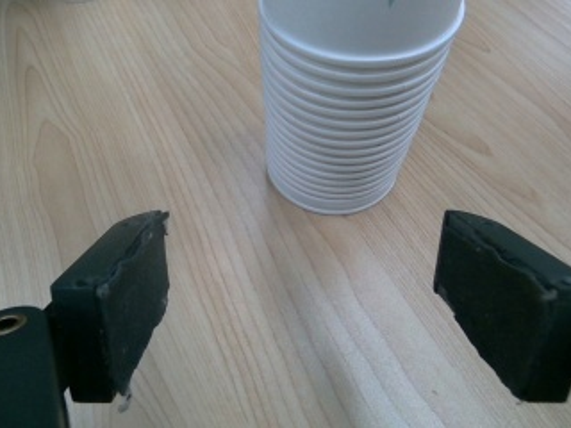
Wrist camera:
In camera coordinates, point (375, 403) has a depth of 0.157 metres.
The 3D distance between point (436, 45) and point (507, 259) comes to 0.082 metres.
Of point (461, 243) and point (243, 70), the one farther from the camera is point (243, 70).
Along the camera's viewing axis, point (239, 384) is 0.160 metres out.
